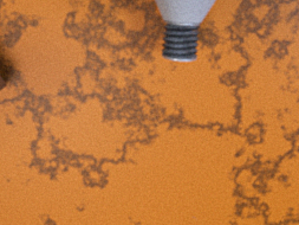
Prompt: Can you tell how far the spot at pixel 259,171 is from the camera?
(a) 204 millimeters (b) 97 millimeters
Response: (a)

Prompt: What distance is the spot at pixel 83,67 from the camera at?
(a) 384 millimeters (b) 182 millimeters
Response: (b)

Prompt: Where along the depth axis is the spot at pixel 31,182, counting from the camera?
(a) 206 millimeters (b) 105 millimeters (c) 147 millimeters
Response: (a)

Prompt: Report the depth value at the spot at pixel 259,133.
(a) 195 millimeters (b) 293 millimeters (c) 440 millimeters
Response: (a)

